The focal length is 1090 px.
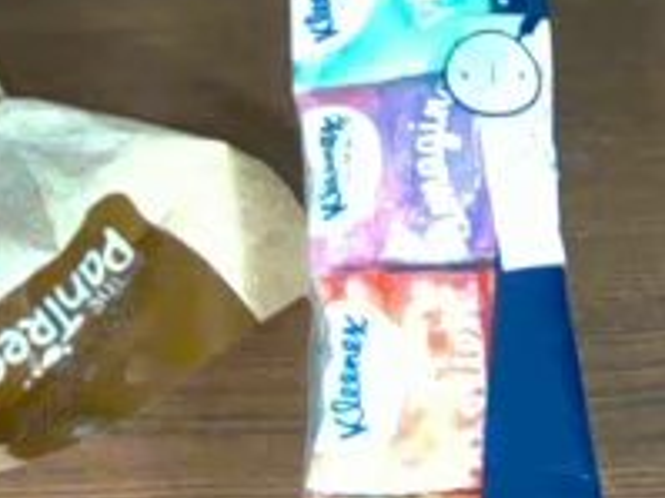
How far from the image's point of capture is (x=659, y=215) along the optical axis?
1.084 ft

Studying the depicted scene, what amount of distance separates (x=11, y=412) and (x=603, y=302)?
6.57 inches

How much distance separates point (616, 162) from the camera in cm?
33.8

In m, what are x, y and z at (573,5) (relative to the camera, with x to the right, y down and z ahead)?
(0.082, -0.083, 0.358)

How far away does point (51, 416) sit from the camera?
301mm

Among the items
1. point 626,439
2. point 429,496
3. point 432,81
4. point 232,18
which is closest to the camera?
point 429,496

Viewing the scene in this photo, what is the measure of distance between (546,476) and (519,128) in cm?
8.7

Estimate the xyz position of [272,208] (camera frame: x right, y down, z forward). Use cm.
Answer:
(-1.7, -1.2, 32.9)

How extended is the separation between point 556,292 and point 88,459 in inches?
6.01

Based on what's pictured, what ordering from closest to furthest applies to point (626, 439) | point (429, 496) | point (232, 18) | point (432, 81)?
point (429, 496)
point (432, 81)
point (626, 439)
point (232, 18)

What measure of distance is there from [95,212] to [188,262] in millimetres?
30

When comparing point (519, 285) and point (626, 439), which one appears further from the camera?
point (626, 439)

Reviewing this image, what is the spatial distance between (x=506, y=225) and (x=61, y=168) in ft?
0.425

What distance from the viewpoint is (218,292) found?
31.1 centimetres

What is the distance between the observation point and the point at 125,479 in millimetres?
336

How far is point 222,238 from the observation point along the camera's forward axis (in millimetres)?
319

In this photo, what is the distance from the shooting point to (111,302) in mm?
317

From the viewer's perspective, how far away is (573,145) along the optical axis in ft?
1.124

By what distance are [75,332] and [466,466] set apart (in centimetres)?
11.7

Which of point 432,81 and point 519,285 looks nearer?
point 519,285

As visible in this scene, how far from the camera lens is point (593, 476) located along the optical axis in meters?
0.256

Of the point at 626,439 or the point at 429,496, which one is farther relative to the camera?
the point at 626,439

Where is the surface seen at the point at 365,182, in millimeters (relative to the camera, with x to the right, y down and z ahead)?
(9, -18, 283)
